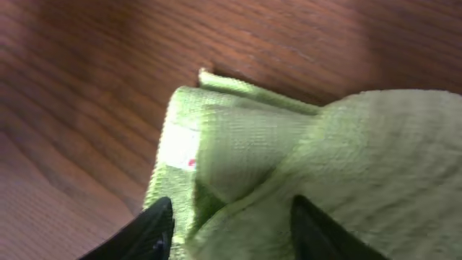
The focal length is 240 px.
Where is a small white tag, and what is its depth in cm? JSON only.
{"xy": [180, 146], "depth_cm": 12.1}
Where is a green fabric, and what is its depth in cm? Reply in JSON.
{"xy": [363, 154], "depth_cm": 10.1}
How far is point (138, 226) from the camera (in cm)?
6.8
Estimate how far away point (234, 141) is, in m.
0.101
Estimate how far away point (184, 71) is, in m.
0.140
